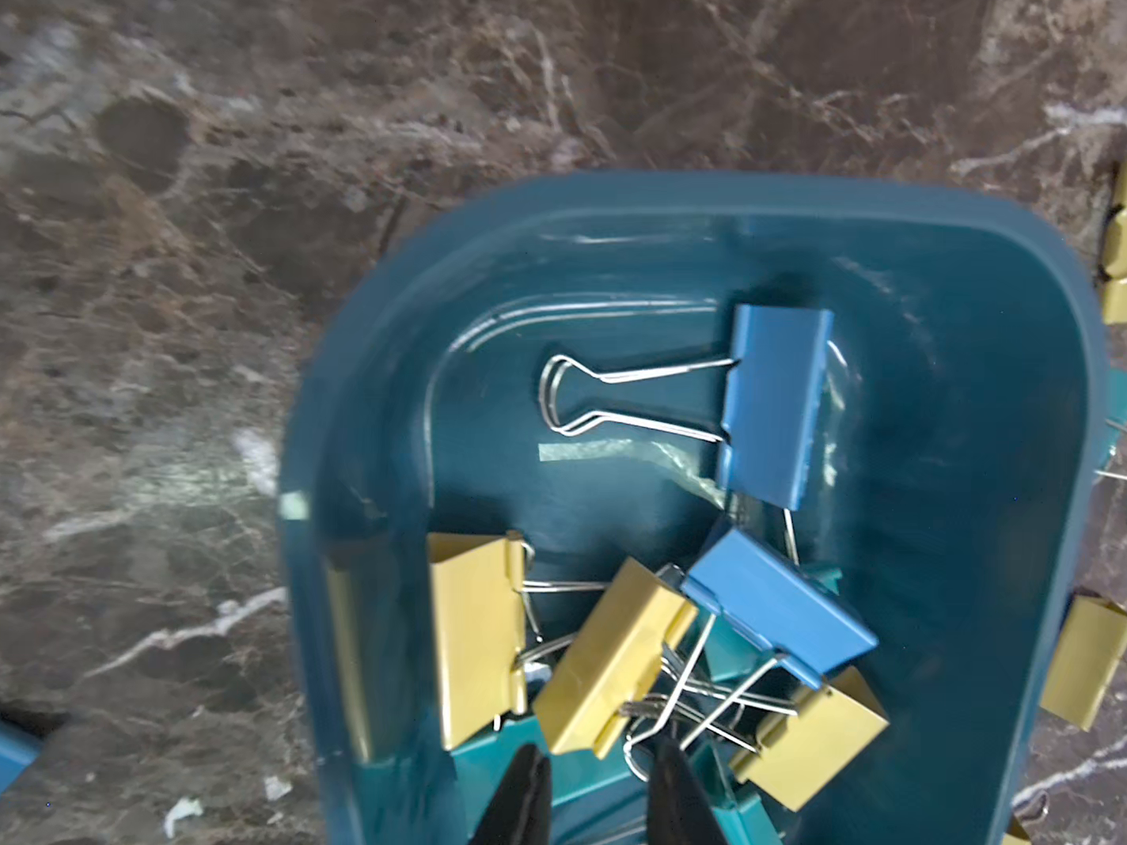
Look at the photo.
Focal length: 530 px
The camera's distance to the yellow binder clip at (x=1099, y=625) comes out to 225 millimetres.
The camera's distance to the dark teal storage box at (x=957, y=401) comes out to 138 millimetres.
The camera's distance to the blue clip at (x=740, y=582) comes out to 152 millimetres.
